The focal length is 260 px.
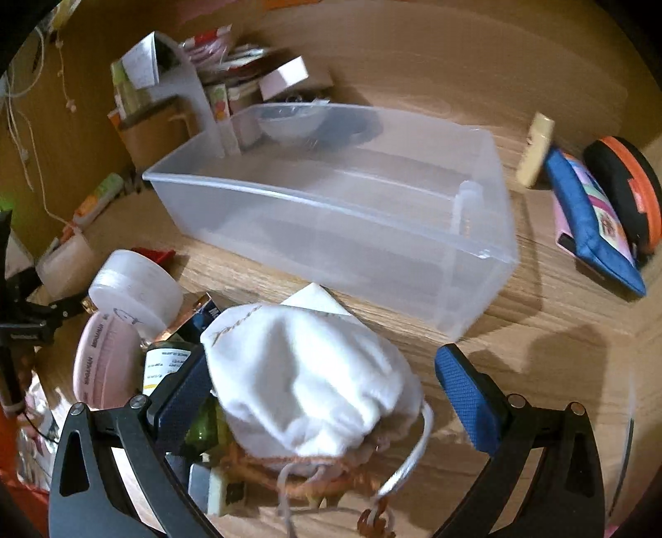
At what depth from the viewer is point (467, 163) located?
195mm

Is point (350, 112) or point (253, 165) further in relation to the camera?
point (253, 165)

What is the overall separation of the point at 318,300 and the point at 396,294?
0.165 feet

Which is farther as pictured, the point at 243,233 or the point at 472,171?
the point at 472,171

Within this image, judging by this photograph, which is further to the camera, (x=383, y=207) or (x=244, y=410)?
(x=383, y=207)

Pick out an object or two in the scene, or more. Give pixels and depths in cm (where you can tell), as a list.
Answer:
- blue pouch [592,224]
- clear plastic bin [344,215]
- orange-black case [625,186]
- white drawstring pouch [306,385]: 8.8 cm

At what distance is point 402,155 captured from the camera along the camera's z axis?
0.226m

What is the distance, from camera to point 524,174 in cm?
23.4

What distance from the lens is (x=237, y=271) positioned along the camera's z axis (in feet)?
0.613

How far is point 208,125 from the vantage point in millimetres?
276

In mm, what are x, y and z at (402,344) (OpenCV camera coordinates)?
(44, 41, 143)

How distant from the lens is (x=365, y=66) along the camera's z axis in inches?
9.91

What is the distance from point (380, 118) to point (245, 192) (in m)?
0.158

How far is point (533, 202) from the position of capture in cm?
22.4

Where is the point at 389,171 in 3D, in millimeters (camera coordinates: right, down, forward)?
(65, -109, 248)

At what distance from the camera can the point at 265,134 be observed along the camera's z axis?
0.277 m

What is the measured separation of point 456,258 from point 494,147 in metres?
0.122

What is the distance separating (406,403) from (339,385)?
0.094ft
